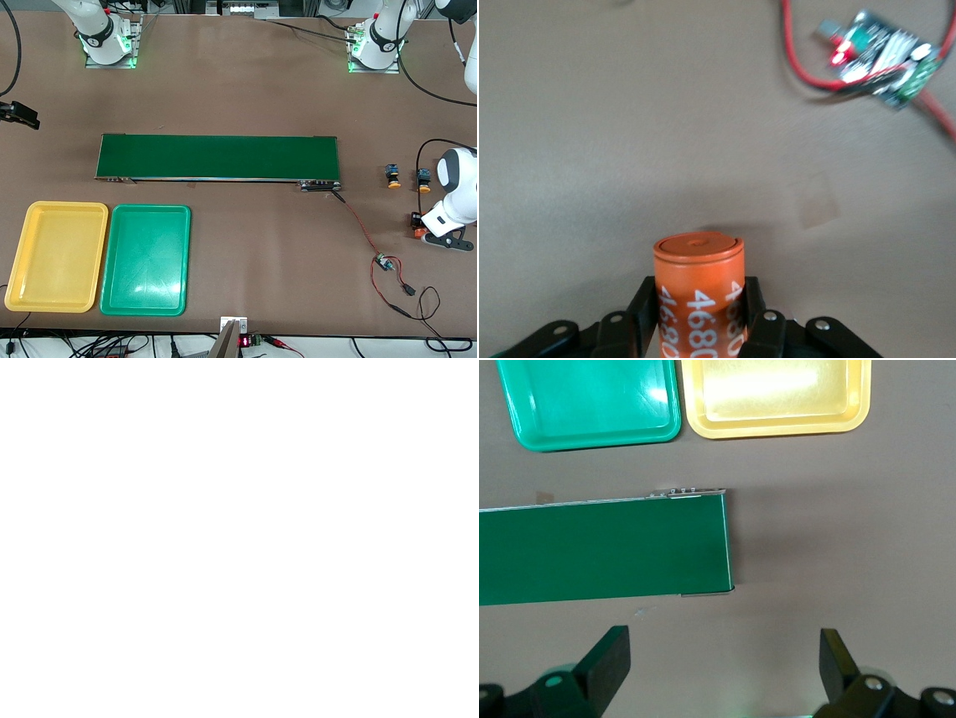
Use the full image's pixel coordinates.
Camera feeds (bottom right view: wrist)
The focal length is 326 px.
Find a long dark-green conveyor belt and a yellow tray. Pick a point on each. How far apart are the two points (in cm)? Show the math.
Long dark-green conveyor belt: at (606, 549), depth ≈ 47.9 cm
Yellow tray: at (773, 375), depth ≈ 48.0 cm
Gap in the image plane ≈ 36.0 cm
Depth gap = 48.0 - 47.9 = 0.1 cm
Distance = √(gap in the image plane² + depth gap²) = √(36.0² + 0.1²) = 36.0 cm
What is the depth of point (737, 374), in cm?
48.0
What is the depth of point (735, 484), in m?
0.525
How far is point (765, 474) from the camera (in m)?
0.520
